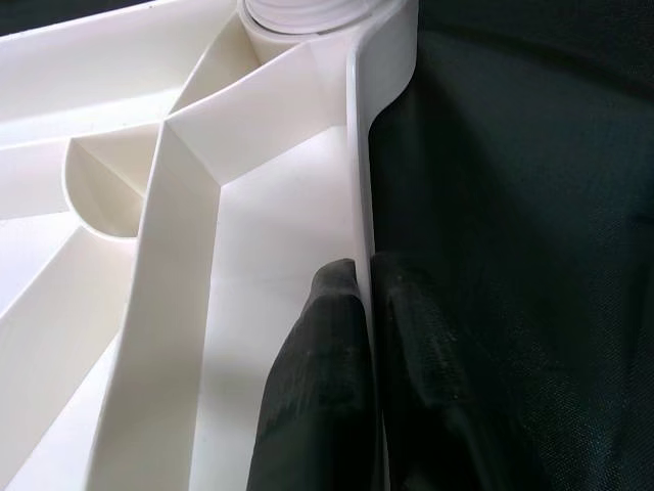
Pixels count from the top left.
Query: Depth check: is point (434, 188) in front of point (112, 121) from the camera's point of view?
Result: Yep.
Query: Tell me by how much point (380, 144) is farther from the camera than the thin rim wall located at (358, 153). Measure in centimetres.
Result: Approximately 2.1 cm.
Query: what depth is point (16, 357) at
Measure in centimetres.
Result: Approximately 9.6 cm.
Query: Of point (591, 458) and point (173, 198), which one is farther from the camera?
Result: Point (173, 198).
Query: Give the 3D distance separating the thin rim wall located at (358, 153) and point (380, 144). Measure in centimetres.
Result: Approximately 2.4 cm.
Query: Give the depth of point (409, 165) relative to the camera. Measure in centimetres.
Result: Approximately 13.1 cm.
